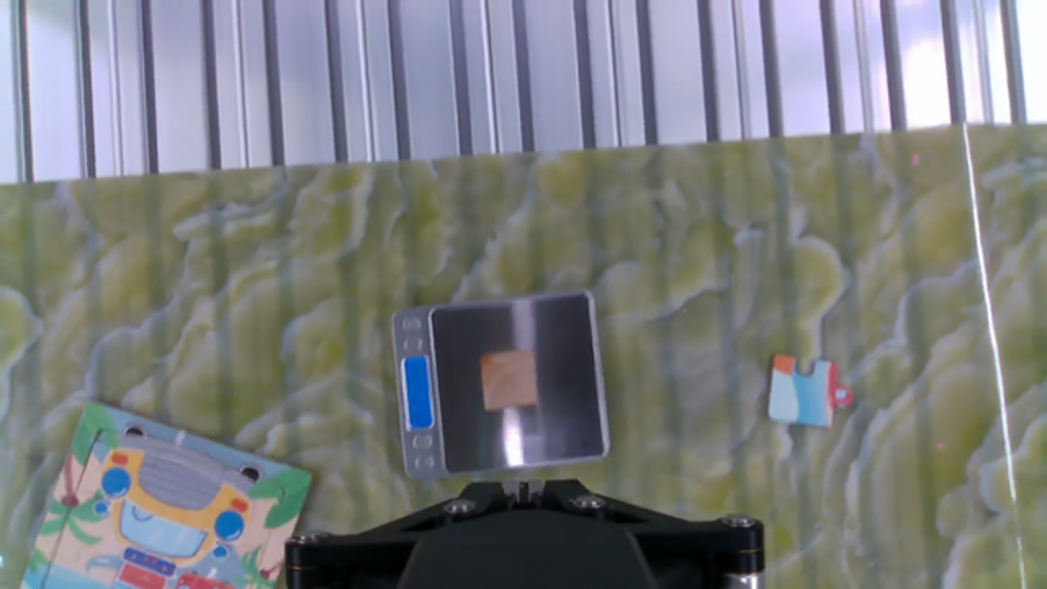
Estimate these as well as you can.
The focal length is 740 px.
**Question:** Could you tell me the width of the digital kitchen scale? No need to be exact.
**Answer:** Around 5 inches.

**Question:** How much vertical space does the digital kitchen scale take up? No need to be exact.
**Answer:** Around 2 inches.

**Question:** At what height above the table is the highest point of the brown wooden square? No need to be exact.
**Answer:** Around 2 inches.

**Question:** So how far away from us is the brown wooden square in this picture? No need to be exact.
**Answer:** Around 17 inches.

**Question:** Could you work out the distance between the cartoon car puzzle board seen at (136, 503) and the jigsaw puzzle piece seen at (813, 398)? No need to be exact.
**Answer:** Around 17 inches.

